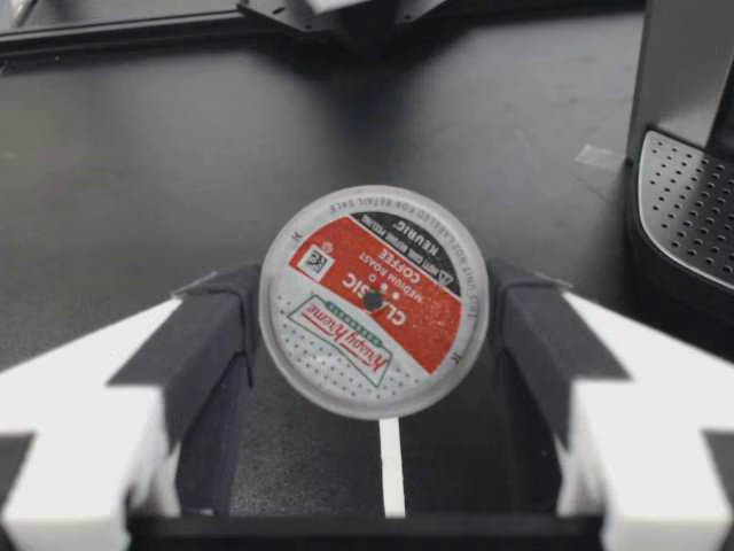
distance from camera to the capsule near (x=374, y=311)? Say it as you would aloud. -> twelve centimetres
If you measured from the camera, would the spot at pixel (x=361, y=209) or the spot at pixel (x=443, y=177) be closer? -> the spot at pixel (x=361, y=209)
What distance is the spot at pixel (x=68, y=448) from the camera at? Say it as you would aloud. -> six centimetres
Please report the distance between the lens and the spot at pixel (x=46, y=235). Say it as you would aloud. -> forty-seven centimetres
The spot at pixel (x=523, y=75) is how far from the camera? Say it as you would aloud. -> fifty-five centimetres
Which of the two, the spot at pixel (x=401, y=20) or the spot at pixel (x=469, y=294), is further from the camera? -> the spot at pixel (x=401, y=20)
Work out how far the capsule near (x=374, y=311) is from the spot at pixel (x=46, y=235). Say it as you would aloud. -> forty centimetres
